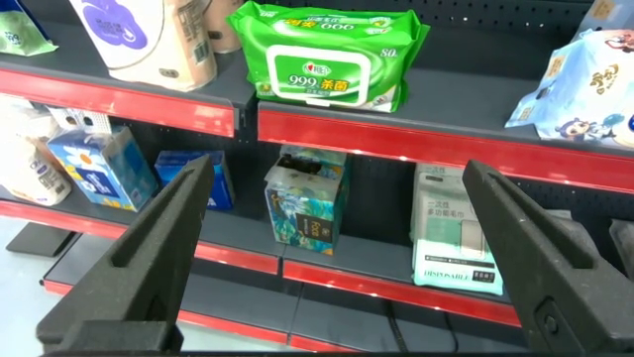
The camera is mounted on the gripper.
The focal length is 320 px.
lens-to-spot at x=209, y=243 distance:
27.7 inches
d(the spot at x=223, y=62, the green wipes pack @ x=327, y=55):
7.8 inches
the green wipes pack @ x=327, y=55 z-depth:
13.7 inches
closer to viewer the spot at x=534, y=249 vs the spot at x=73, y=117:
The spot at x=534, y=249
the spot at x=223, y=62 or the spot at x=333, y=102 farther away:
The spot at x=223, y=62
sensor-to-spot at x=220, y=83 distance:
17.2 inches
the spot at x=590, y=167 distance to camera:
14.7 inches
